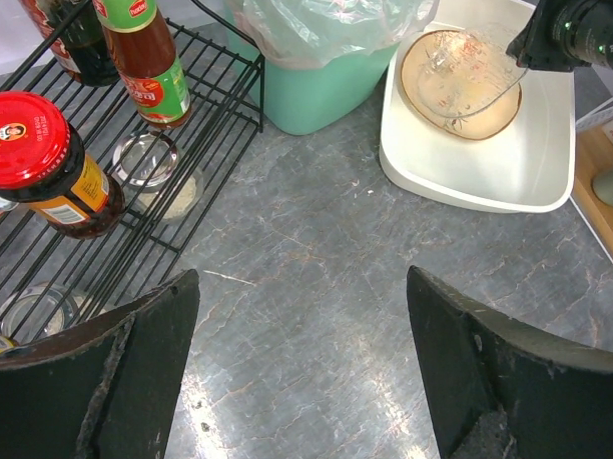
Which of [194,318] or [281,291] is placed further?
[281,291]

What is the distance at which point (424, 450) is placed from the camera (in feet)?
1.575

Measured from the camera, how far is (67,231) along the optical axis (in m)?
0.329

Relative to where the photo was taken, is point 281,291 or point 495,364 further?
point 281,291

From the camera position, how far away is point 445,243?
56.0 cm

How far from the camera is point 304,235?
537mm

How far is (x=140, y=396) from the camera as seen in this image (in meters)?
0.097

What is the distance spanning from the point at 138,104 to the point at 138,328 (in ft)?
1.059

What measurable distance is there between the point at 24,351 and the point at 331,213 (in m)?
0.486

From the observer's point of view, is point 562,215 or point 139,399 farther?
point 562,215

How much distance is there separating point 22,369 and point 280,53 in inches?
14.70

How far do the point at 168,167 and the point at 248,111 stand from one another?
202mm

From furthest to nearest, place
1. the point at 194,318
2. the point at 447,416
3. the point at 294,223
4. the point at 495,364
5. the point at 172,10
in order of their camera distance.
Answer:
1. the point at 172,10
2. the point at 294,223
3. the point at 194,318
4. the point at 447,416
5. the point at 495,364

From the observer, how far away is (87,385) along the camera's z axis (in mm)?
74

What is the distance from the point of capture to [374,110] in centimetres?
60.8

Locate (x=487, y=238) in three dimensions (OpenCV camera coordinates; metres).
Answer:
(0.265, 0.013, 0.572)

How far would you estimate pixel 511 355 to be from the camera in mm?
73

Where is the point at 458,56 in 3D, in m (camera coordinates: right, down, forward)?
(0.251, -0.287, 0.642)

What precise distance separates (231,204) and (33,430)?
48.3cm

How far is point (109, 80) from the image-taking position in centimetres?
39.9

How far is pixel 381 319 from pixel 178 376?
423 millimetres

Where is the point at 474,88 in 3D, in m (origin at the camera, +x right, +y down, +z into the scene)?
(0.271, -0.228, 0.628)

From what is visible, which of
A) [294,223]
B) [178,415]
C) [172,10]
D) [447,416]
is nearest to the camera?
[447,416]
